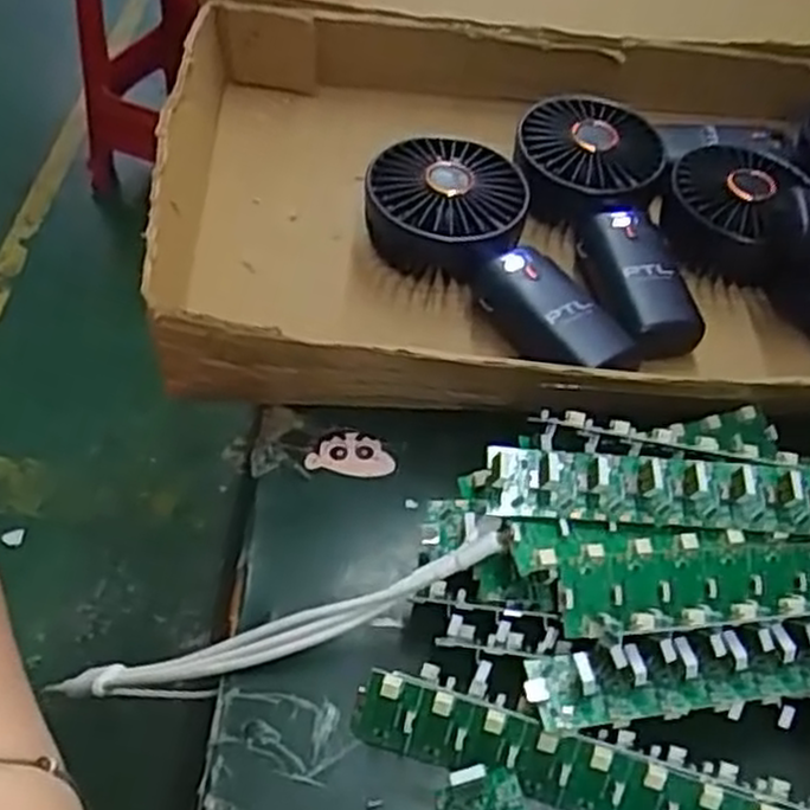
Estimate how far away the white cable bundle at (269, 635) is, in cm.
35.1
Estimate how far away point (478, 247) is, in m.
0.457
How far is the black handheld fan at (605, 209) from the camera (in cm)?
50.8
